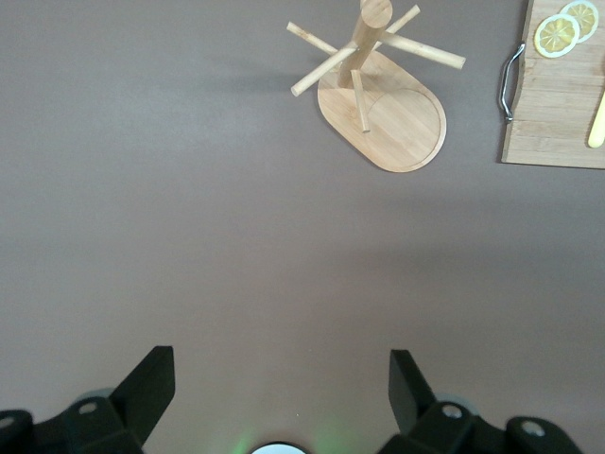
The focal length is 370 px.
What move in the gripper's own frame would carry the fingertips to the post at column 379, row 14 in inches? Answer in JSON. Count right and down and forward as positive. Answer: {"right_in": 2.7, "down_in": -8.6, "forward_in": 5.5}
